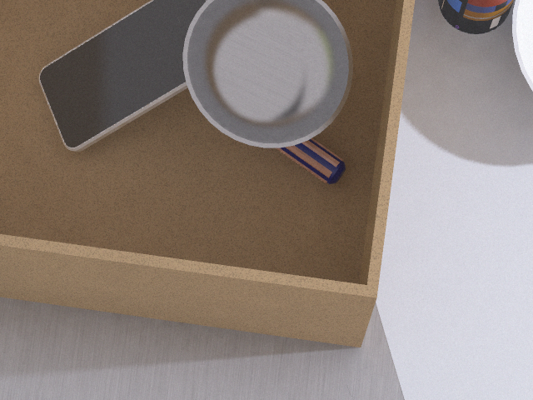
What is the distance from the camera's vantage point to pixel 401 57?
3.543ft

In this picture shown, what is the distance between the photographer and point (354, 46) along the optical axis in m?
1.26

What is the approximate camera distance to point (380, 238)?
105.0 cm

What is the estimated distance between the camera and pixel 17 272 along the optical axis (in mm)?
1122

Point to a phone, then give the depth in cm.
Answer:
(119,72), 121.6 cm

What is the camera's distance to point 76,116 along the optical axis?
4.024 ft

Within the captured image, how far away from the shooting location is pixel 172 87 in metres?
1.20

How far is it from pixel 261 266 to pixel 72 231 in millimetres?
134

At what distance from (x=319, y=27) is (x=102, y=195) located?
19.4 cm

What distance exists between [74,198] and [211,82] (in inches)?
5.40

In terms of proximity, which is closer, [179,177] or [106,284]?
[106,284]

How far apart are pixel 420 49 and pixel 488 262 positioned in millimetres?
163

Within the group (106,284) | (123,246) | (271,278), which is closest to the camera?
(271,278)

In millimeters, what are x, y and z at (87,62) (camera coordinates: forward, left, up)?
(1228, 126, 96)

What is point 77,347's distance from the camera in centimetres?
120.5

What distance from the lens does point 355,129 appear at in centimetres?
124.2

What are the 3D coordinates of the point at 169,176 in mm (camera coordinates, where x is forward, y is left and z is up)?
(1233, 68, 17)

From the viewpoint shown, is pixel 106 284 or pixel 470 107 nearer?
pixel 106 284
